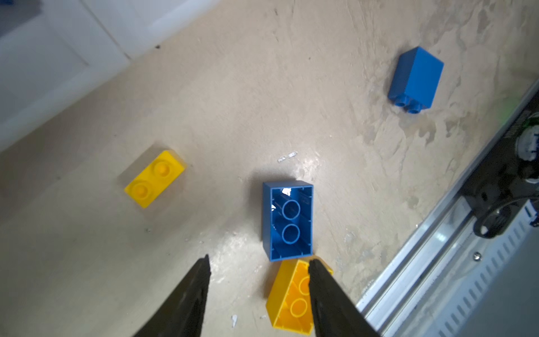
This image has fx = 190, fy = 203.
From which side of the photo should a sideways-moving cover start so that the yellow lego at pixel (158,176) stays visible longer than the small blue brick at pixel (418,72), left or right?
Right.

Which direction, right or left, do you sweep the small blue brick at pixel (418,72) to get it farther from the gripper, as the camera sees it?
Right.

Turn this photo upside down. Is the gripper then to the left or right of the yellow lego at pixel (158,176)?
Left.

